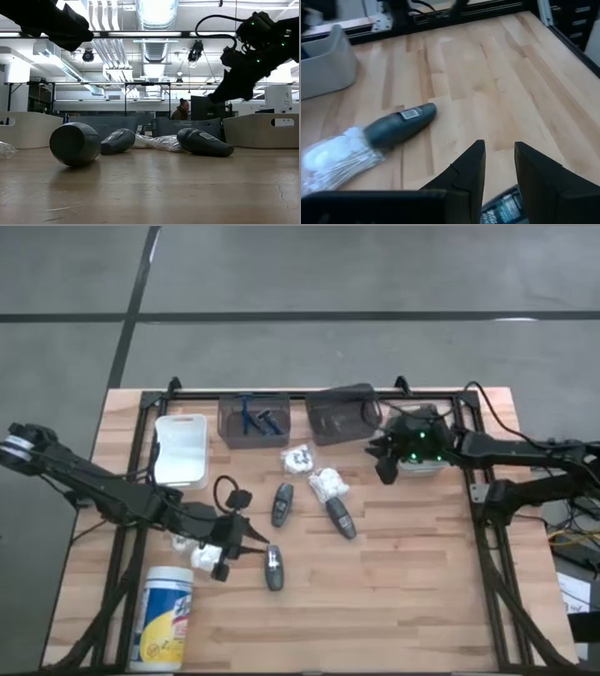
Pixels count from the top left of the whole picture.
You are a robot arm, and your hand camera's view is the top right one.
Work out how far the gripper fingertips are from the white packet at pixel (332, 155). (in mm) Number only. 277
